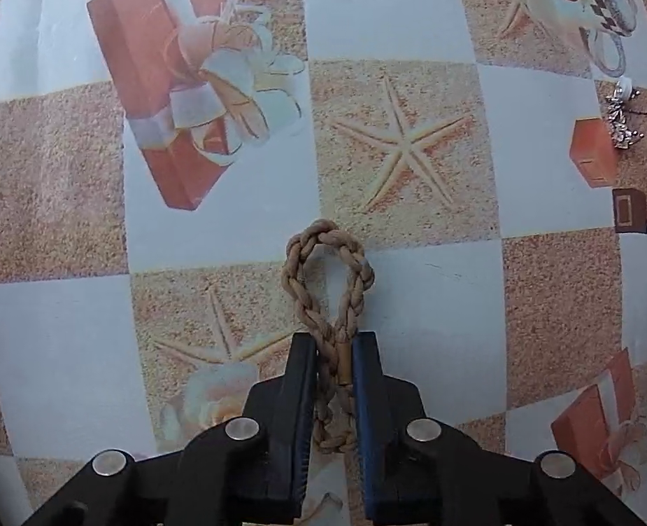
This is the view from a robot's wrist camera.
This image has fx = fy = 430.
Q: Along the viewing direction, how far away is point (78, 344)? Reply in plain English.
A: Looking through the camera, point (78, 344) is about 13.0 cm away.
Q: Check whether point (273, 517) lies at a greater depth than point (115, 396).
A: no
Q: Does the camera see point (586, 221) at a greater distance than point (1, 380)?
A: yes
